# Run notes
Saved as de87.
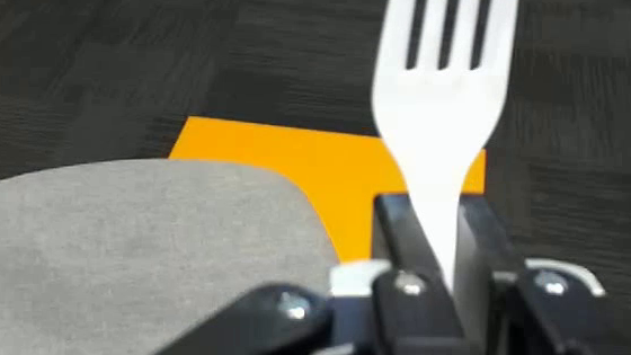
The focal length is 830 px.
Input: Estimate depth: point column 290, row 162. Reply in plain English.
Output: From the lens, point column 290, row 162 is about 1.51 m away.
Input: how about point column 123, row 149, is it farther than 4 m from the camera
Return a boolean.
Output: False
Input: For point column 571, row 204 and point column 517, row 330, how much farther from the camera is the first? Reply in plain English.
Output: How much farther point column 571, row 204 is than point column 517, row 330 from the camera: 1.31 m.
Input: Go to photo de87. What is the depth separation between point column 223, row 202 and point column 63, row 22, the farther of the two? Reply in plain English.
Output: Seen from the camera, point column 63, row 22 lies further off than point column 223, row 202 by about 0.97 m.
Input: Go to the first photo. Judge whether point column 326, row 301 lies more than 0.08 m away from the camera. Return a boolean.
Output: True
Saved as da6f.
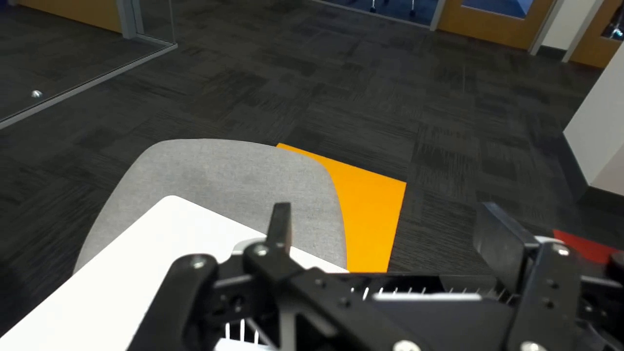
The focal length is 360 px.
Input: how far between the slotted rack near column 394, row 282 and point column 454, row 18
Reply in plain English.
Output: The Euclidean distance from the slotted rack near column 394, row 282 to point column 454, row 18 measures 3.53 m.
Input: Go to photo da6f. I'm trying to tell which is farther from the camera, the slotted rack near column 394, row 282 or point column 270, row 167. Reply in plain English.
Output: Of the pair the slotted rack near column 394, row 282 and point column 270, row 167, the one farther out is point column 270, row 167.
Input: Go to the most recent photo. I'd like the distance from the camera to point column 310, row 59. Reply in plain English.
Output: Along the camera's viewing axis, point column 310, row 59 is 2.31 m out.
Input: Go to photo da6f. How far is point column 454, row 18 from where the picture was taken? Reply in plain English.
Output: Point column 454, row 18 appears at a camera distance of 3.20 m.
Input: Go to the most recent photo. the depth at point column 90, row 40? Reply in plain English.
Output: Point column 90, row 40 has a depth from the camera of 2.06 m.
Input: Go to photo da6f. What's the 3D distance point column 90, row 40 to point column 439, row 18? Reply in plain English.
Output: The actual distance between point column 90, row 40 and point column 439, row 18 is close to 2.77 m.
